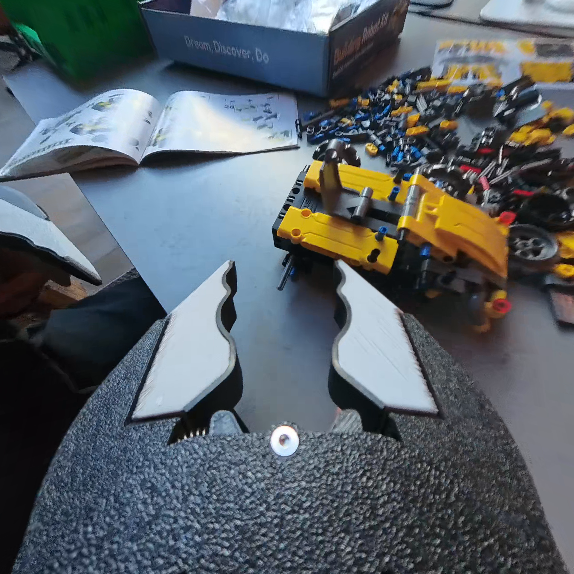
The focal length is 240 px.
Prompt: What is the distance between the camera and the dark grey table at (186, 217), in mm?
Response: I'd estimate 226mm.

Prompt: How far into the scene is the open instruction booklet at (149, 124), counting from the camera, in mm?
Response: Approximately 299mm.

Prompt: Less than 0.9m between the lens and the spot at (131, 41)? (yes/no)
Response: Yes.

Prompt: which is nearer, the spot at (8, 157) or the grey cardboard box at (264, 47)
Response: That would be the grey cardboard box at (264, 47).

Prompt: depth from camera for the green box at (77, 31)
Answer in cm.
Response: It's 37.2cm away.

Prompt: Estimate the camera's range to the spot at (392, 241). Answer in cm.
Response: Estimated at 14.6cm.

